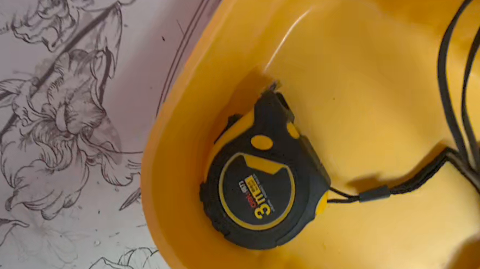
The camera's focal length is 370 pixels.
Ignore everything else; how wide is the black tape measure near (265, 188)? (in mm) Reply in plain English.
Close to 62 mm.
What depth does the camera see the black tape measure near (265, 188) at? (in mm) Reply in plain English.
About 182 mm.
